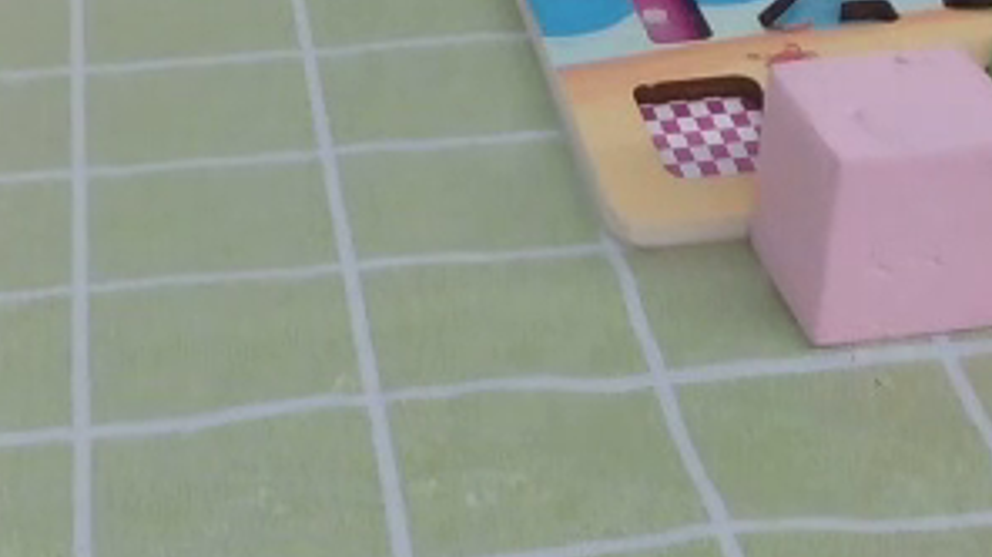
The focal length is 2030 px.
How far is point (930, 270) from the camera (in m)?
0.34
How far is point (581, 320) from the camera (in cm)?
35.3
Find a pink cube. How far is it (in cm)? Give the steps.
Location: (896, 156)
Edges: (887, 55), (910, 336)
Size in the image = √((910 − 887)² + (336 − 55)²) = 282 px
Physical size ≈ 4.8 cm
Distance = focal length × physical size / size in the image = 2030 × 4.8 / 282 = 34.6 cm
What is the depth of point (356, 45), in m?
0.43
